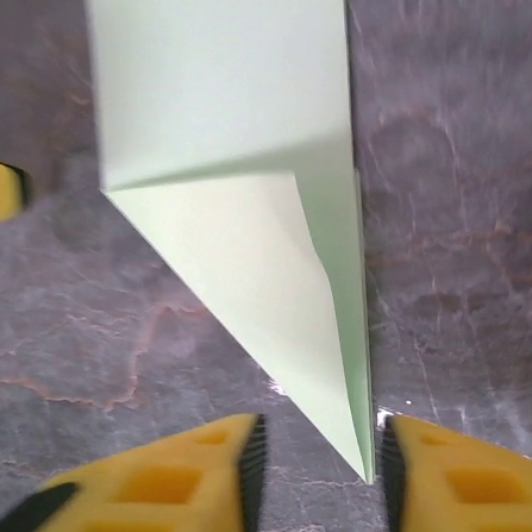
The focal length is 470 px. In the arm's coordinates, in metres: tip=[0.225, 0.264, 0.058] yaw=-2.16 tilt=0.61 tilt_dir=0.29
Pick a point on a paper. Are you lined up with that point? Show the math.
Paper: at (221, 73)
Spot straight below the gripper: (401, 370)
Error right in the image ≈ -0.063 m
Error up in the image ≈ 0.093 m
Image right, in the arm's axes = (cos(yaw), sin(yaw)) = (cos(-2.16), sin(-2.16)) = (-0.556, -0.831)
Image up, in the arm's axes = (-sin(yaw), cos(yaw)) = (0.831, -0.556)
Move = error right × image right + error up × image up = -0.063 × (-0.556, -0.831) + 0.093 × (0.831, -0.556) = (0.112, 0.001) m
New position = tip + move = (0.225, 0.264) + (0.112, 0.001) = (0.337, 0.265) m
Distance to move = √(0.112² + 0.001²) = 0.112 m
Lined up (within 0.02 m)? 0.112 ≥ 0.02, so no
